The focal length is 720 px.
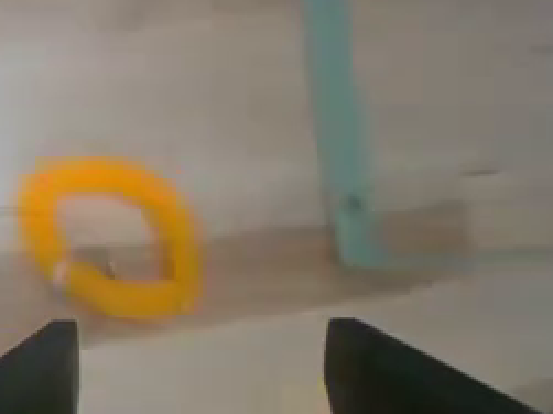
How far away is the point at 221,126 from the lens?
0.237 meters

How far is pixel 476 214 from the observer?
0.287m

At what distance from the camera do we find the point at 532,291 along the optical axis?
29.7 cm

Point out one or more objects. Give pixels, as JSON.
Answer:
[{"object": "orange ring band", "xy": [106, 236]}]

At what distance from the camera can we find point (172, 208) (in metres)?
0.225

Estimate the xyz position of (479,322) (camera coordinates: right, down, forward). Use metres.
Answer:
(0.073, 0.043, 0.282)

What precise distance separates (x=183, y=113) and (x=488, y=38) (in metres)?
0.136

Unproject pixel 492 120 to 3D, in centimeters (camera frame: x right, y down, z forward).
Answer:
(8.1, -3.4, 29.7)

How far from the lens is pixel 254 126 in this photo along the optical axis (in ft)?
0.798

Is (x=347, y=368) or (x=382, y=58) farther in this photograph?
(x=382, y=58)

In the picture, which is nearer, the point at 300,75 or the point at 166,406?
the point at 166,406

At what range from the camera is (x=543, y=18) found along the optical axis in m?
0.317

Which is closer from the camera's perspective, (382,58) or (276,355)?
(276,355)

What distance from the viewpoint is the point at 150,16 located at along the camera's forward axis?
228 mm

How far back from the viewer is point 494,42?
0.991 ft

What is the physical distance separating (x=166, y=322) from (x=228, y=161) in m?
0.056

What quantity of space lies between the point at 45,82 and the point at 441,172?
5.93 inches
